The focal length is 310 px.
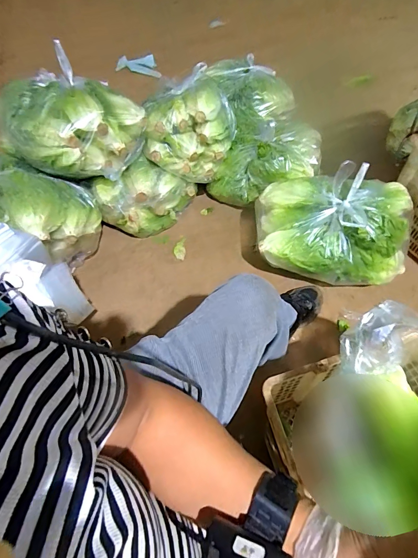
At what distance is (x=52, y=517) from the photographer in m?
0.181

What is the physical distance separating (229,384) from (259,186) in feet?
2.446

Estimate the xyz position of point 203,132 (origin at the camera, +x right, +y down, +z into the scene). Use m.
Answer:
(-0.017, -0.475, 0.944)

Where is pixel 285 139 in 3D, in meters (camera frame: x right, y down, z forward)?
(0.264, -0.481, 0.995)

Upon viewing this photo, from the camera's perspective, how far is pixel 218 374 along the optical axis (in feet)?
1.455

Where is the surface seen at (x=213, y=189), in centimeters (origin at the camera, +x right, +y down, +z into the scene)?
(2.0, -33.3, 109.4)

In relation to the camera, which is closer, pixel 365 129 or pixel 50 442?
pixel 50 442

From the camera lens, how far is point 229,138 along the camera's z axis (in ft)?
3.314

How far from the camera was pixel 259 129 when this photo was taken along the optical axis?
1040mm

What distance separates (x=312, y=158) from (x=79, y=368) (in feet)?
3.118

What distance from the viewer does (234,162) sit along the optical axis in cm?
103.9

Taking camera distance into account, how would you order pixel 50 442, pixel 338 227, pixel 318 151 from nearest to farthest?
pixel 50 442, pixel 338 227, pixel 318 151

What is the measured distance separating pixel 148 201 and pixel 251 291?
25.52 inches

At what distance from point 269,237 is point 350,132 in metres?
0.893

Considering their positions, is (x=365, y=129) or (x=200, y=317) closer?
(x=200, y=317)

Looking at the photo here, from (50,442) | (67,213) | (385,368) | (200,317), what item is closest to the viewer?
(50,442)

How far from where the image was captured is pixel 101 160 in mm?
920

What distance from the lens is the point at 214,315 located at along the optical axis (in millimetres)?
450

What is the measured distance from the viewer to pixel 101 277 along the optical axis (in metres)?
1.012

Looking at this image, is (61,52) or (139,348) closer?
(139,348)

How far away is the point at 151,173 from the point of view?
0.980 m

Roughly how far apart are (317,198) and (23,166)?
85.1cm

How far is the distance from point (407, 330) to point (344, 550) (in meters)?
0.455
